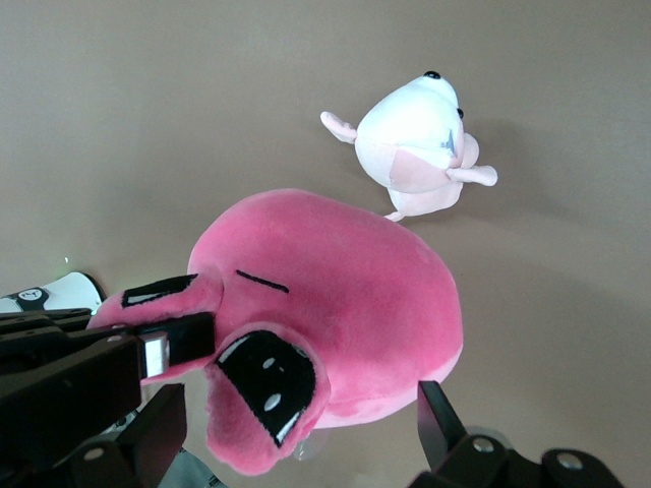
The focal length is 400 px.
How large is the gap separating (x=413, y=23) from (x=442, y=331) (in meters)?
0.417

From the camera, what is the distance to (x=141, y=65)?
0.691m

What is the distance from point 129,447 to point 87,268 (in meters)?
0.911

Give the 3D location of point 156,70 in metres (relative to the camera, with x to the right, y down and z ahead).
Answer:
(-0.298, -0.304, 0.677)

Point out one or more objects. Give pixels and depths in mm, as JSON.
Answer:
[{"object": "toy", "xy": [346, 304], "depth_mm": 189}]

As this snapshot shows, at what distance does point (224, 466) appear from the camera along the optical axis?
2.626 feet

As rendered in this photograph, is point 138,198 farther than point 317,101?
Yes

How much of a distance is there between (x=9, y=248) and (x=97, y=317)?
3.724ft

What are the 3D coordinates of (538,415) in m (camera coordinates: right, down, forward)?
(0.272, 0.220, 0.504)

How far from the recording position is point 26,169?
3.003ft

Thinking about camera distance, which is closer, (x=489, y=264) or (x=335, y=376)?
(x=335, y=376)

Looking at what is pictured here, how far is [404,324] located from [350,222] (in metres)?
0.061

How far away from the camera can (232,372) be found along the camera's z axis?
0.154 meters

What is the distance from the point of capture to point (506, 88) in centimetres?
44.8

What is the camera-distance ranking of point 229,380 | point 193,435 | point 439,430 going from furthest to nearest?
1. point 193,435
2. point 229,380
3. point 439,430

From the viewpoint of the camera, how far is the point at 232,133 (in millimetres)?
630

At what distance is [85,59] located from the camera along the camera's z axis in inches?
29.66

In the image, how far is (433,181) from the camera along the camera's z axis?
1.195ft
